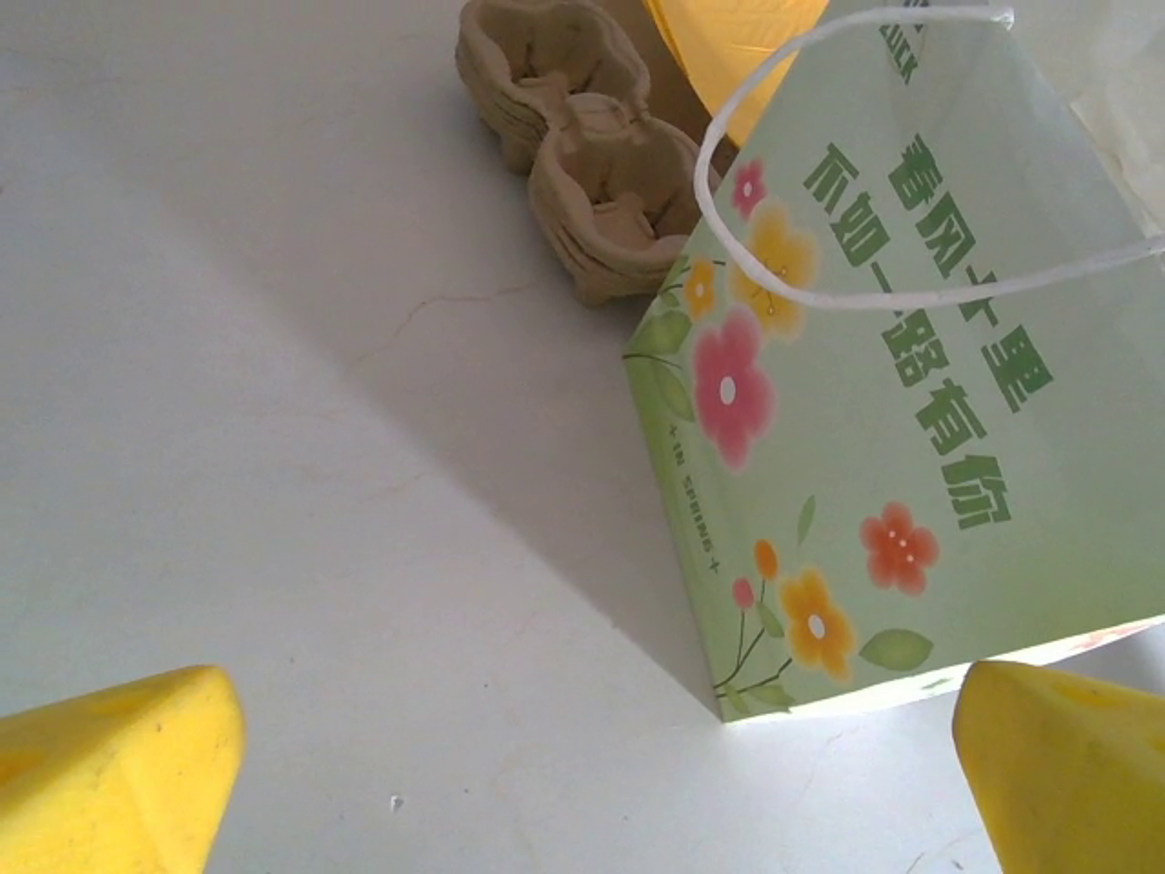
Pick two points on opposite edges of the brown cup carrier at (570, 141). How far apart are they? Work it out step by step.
Physical size ≈ 9.0 cm
Opposite edges: (516, 172), (645, 101)
Apparent size = √((645 - 516)² + (172 - 101)²) = 147 px
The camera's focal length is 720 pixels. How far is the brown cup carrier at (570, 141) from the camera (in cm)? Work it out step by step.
Distance from the camera = focal length × physical size / apparent size = 720 × 9.0 / 147 = 44.1 cm
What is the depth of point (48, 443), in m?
0.305
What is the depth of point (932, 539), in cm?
21.5
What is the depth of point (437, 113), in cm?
46.4
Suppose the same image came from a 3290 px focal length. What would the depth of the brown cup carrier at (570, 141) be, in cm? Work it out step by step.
Distance from the camera = focal length × physical size / apparent size = 3290 × 9.0 / 147 = 201.4 cm
